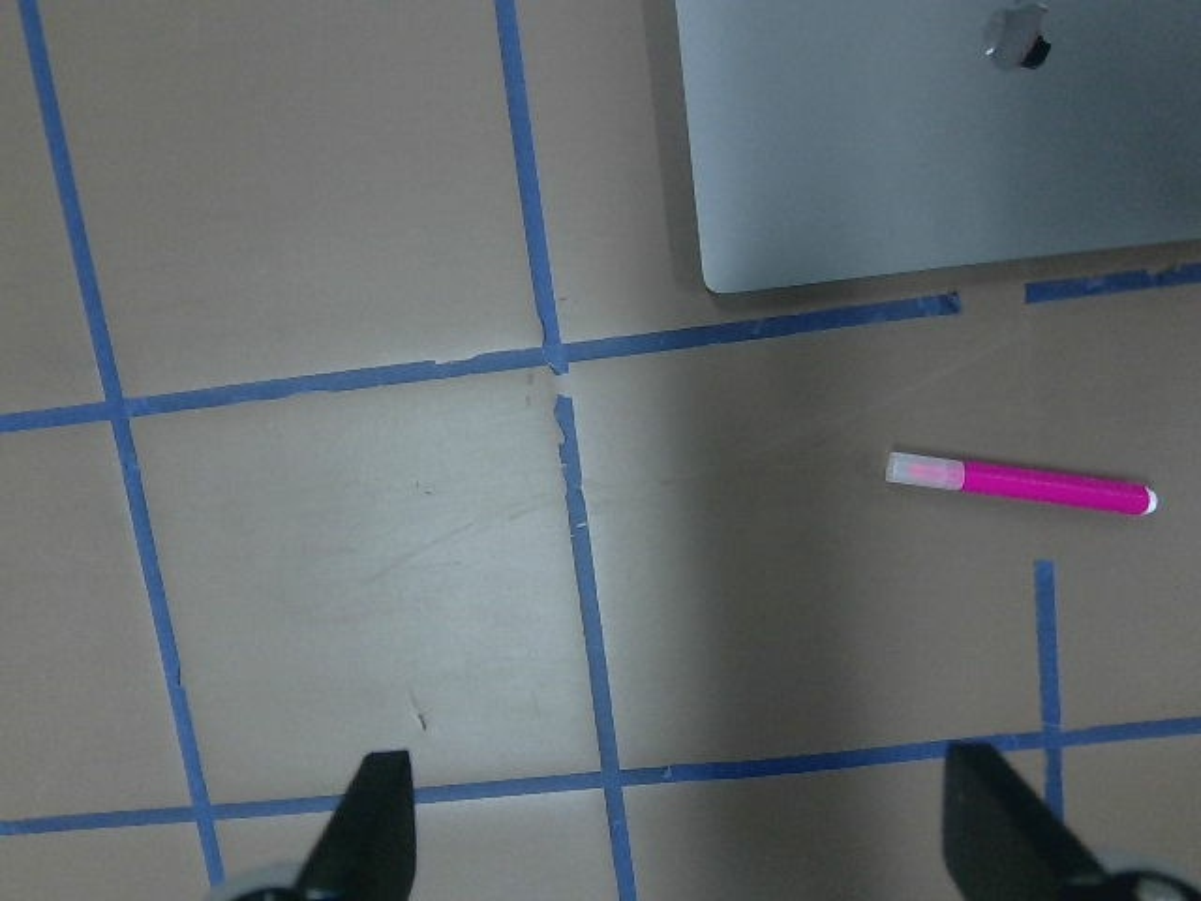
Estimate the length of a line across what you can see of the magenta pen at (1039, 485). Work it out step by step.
True size ≈ 13.5 cm
Edges: (889, 465), (1156, 501)
Size in pixels = √((1156 - 889)² + (501 - 465)²) = 269 px
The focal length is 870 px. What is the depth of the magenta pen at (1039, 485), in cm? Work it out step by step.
Distance = focal length · true size / size in pixels = 870 · 13.5 / 269 = 43.7 cm
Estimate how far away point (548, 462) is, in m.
0.463
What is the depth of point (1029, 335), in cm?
43.6
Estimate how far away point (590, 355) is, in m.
0.452
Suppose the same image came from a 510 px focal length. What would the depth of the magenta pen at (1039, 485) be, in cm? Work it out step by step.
Distance = focal length · true size / size in pixels = 510 · 13.5 / 269 = 25.6 cm
